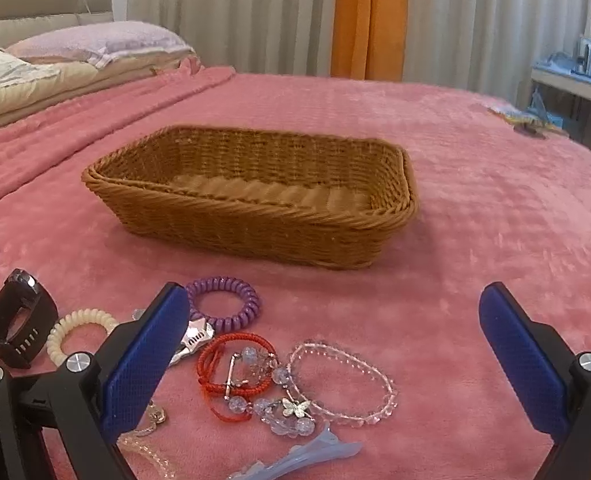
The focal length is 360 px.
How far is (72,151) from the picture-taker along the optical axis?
19.65 inches

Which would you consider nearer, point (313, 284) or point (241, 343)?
point (241, 343)

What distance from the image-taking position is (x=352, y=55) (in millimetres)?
1811

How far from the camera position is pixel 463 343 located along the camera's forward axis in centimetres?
20.4

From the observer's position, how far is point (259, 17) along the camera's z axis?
176.1cm

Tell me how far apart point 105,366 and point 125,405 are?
0.010 meters

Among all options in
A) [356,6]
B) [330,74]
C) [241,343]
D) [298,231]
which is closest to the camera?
[241,343]

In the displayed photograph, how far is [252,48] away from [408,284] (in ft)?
6.562

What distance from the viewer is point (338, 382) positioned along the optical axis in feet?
0.616

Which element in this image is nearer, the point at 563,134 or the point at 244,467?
the point at 244,467

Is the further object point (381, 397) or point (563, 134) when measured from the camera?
point (563, 134)

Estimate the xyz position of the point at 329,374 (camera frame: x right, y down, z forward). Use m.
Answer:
(0.017, 0.077, 0.193)

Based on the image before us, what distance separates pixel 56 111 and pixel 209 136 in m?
0.511

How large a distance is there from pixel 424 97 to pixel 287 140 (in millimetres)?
848

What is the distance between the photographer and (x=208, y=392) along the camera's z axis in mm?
177

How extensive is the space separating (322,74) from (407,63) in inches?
20.10

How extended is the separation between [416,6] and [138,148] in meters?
1.963

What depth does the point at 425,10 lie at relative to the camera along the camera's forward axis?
1615 mm

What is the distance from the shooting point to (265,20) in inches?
69.38

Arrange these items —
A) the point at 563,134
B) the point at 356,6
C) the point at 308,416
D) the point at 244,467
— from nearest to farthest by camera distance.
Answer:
the point at 244,467, the point at 308,416, the point at 563,134, the point at 356,6

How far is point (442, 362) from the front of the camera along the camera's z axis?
193mm

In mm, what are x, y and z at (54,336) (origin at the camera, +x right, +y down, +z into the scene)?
(-162, 70, 191)

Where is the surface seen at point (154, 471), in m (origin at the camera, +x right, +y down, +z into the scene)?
(-0.070, 0.112, 0.134)
